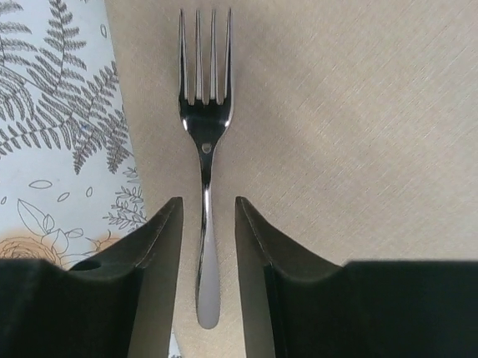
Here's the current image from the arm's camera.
The fork lies ahead of the gripper tips, along the gripper axis, by 0.038 m.
The sideways correction needed to align the end effector with the fork is 0.001 m left.
